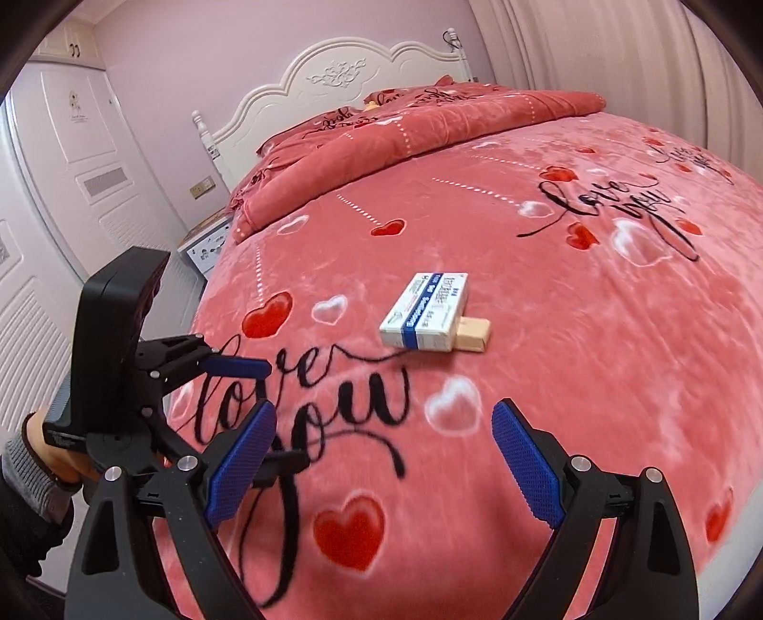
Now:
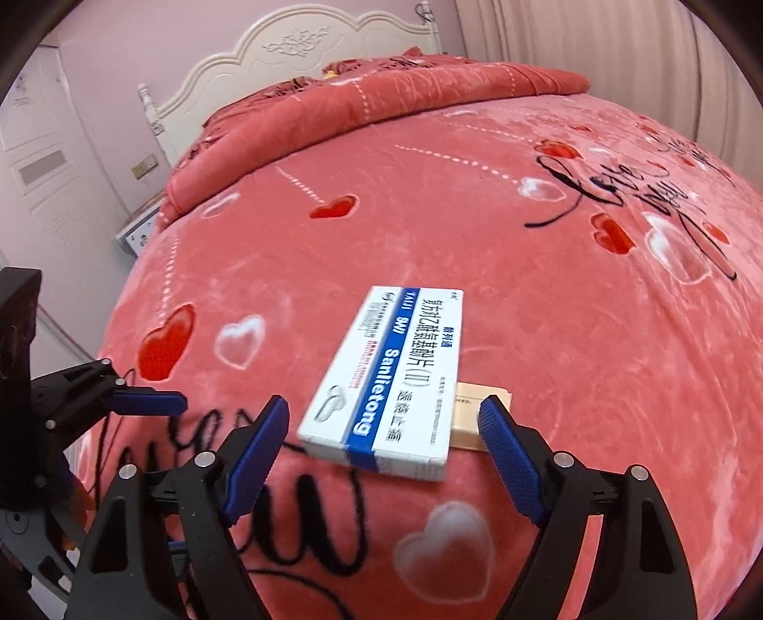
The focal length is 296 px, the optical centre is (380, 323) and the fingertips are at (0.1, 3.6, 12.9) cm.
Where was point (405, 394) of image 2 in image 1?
[431, 311]
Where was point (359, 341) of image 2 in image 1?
[408, 296]
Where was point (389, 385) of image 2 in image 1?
[423, 309]
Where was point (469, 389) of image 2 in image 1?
[467, 319]
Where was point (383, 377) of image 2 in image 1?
[420, 307]
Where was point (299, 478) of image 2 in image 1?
[370, 375]
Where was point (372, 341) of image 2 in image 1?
[415, 295]
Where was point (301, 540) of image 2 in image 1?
[369, 408]
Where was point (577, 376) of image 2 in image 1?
[535, 317]
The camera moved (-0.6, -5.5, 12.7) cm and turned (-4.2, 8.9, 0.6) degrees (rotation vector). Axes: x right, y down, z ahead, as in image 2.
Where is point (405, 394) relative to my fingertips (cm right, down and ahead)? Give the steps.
Match in image 1: (431, 311)
Lens distortion: small
With the camera's turn undone = (431, 311) rotated by (4.2, -8.9, -0.6) degrees = (384, 289)
Disparity in y = 289 - 394 = -105 px
Pixels from centre = 289 - 323 = -34 px
Depth = (focal length * move down - pixels from centre * move ahead) / disparity = (296 * (-5.5) - (-34) * 12.7) / (-105) = (-1628 - (-431.8)) / (-105) = -1196.2 / (-105) = 11.4 cm
Right of the camera = (x - centre x) * depth / focal length = (405 - 380) * 11.4 / 296 = 1.0 cm
Down from the camera = (y - centre y) * depth / focal length = (394 - 323) * 11.4 / 296 = 2.7 cm
From the fingertips = (right, down, depth) - fingertips = (1.0, 2.7, 11.4) - (0.1, 3.6, 12.9) = (0.9, -0.9, -1.5) cm
Between the fingers? maybe
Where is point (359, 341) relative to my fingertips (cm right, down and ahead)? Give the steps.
Match in image 1: (408, 296)
Lens distortion: small
With the camera's turn undone = (408, 296) rotated by (4.2, -8.9, -0.6) degrees = (362, 274)
Disparity in y = 274 - 341 = -67 px
Pixels from centre = 274 - 323 = -49 px
Depth = (focal length * move down - pixels from centre * move ahead) / disparity = (296 * (-5.5) - (-49) * 12.7) / (-67) = (-1628 - (-622.3)) / (-67) = -1005.7 / (-67) = 15.0 cm
Right of the camera = (x - centre x) * depth / focal length = (359 - 380) * 15.0 / 296 = -1.1 cm
Down from the camera = (y - centre y) * depth / focal length = (341 - 323) * 15.0 / 296 = 0.9 cm
From the fingertips = (right, down, depth) - fingertips = (-1.1, 0.9, 15.0) - (0.1, 3.6, 12.9) = (-1.2, -2.7, 2.1) cm
Between the fingers? no
